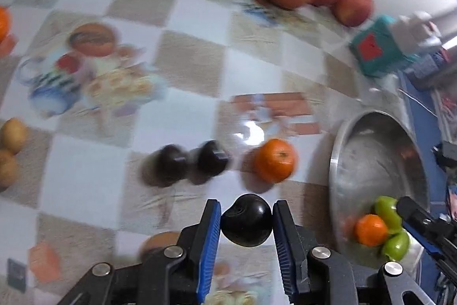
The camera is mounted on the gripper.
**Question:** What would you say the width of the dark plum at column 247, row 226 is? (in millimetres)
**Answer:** approximately 27 mm

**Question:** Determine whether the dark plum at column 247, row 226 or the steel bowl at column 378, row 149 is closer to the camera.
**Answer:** the dark plum

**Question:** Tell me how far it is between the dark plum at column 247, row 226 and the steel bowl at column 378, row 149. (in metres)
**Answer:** approximately 0.265 m

